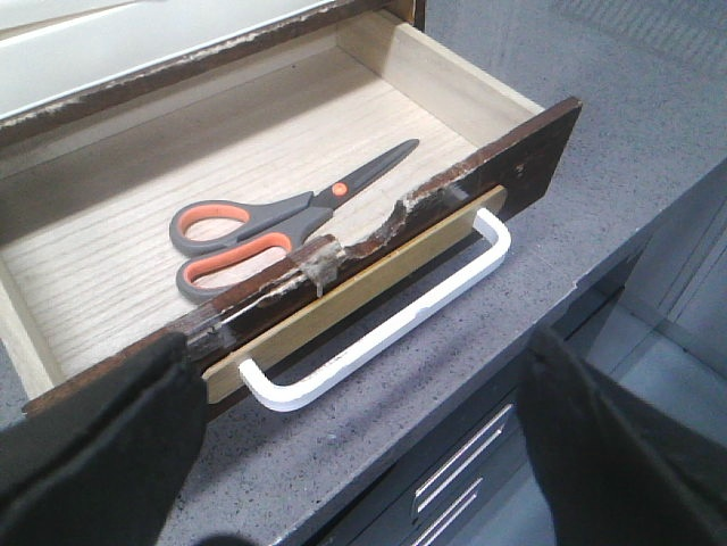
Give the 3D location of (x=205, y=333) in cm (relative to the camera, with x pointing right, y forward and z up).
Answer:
(-6.5, 22.7, -3.5)

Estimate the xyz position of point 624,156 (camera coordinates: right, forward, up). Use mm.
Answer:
(264, 570, 93)

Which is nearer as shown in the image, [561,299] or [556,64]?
[561,299]

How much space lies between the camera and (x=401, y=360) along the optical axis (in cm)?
42.5

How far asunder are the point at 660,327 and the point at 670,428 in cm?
138.4

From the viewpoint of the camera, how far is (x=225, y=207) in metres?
0.350

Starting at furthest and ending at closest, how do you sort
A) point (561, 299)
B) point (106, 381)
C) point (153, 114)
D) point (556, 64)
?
point (556, 64), point (561, 299), point (153, 114), point (106, 381)

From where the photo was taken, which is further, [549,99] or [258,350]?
[549,99]

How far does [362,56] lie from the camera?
46.4 cm

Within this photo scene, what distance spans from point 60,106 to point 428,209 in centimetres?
19.5

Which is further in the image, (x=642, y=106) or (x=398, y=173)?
(x=642, y=106)

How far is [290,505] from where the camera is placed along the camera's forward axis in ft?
1.177

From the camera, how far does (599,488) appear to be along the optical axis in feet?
0.267

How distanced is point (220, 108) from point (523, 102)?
22.4 centimetres

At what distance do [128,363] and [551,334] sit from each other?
2.76 inches

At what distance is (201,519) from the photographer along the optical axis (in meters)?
0.354

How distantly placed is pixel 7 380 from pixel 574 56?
67.9 centimetres

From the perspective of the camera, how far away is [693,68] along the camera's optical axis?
0.671 metres

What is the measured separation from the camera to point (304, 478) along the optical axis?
37.0 centimetres

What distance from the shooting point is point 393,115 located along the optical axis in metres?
0.426

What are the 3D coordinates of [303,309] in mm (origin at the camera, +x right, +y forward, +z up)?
(-28, 260, -29)

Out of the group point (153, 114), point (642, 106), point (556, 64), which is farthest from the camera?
point (556, 64)

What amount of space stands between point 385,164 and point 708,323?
1.103m
